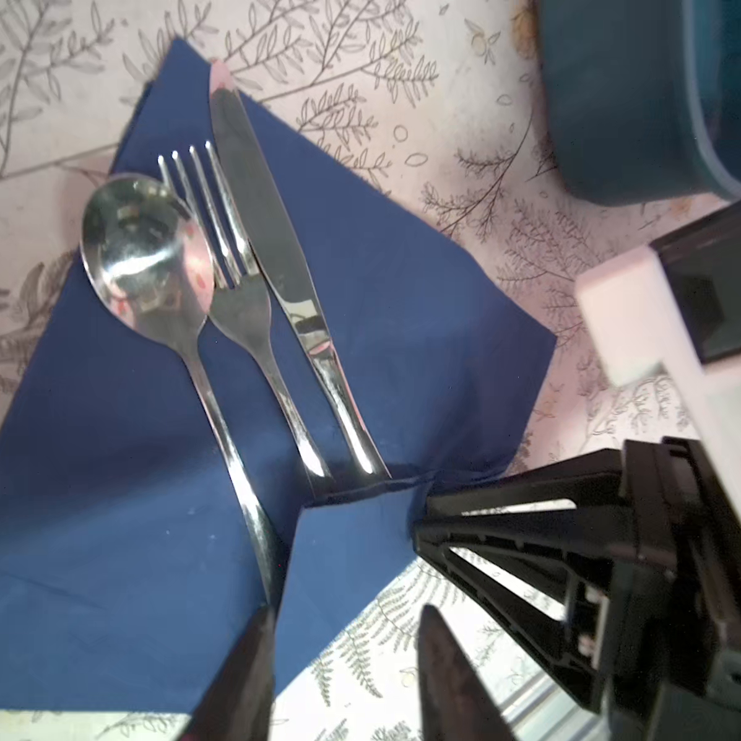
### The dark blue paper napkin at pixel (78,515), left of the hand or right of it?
left

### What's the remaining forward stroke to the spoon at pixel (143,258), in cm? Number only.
6.5

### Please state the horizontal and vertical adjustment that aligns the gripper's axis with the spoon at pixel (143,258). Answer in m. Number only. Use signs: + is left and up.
0.059, 0.065

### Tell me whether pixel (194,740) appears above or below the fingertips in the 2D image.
below

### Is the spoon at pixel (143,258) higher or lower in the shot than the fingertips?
higher

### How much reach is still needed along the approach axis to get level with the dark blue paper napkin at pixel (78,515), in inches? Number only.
1.6

